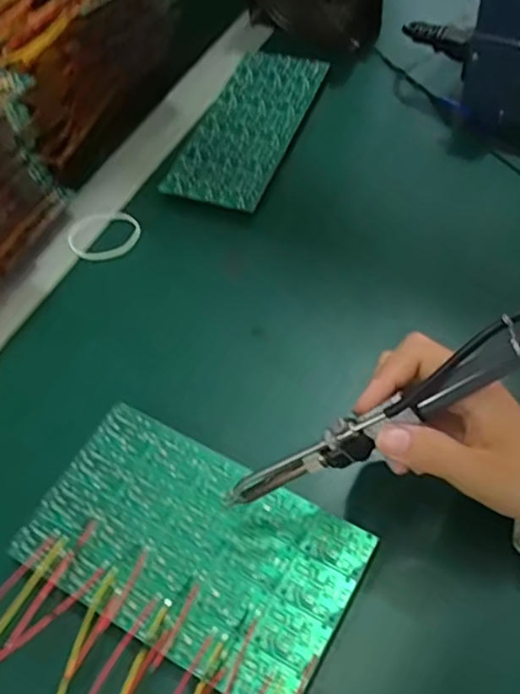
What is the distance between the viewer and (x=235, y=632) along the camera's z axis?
0.317m

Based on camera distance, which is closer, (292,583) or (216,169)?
(292,583)

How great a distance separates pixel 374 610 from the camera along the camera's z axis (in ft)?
1.060

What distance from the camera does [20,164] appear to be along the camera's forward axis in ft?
1.475

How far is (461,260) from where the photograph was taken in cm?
46.3

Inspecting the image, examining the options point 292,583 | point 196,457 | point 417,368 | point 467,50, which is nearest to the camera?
point 417,368

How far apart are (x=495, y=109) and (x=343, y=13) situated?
153mm

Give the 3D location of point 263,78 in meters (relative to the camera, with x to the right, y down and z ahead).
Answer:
(0.004, -0.221, 0.541)

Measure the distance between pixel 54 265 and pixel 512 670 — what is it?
388 mm

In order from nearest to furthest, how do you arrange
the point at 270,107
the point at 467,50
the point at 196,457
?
the point at 196,457
the point at 467,50
the point at 270,107

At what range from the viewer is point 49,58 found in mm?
461

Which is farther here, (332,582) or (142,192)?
(142,192)

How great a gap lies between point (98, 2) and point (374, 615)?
1.380 feet

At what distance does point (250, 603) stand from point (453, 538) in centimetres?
11.2

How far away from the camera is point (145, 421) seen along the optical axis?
0.386 meters

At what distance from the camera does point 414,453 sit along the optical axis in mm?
282

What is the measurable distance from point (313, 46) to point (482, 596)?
1.547ft

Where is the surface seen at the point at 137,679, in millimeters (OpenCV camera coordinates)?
(-59, 163, 313)

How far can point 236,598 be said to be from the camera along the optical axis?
0.326 metres

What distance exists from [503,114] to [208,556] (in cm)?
39.1

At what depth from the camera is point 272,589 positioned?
32.6 cm

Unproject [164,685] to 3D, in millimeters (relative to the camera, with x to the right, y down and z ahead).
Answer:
(-47, 168, 318)

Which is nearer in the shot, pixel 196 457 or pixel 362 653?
pixel 362 653
